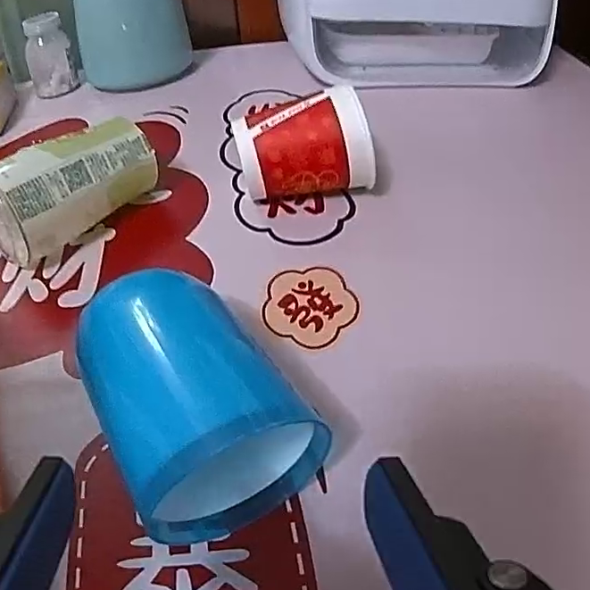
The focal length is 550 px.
The blue cup at pixel x=195, y=400 is at a depth of 174 mm.
The true length of the blue cup at pixel x=195, y=400, not its pixel size, is 112 mm.
The physical width of the blue cup at pixel x=195, y=400 comes out to 66 mm.
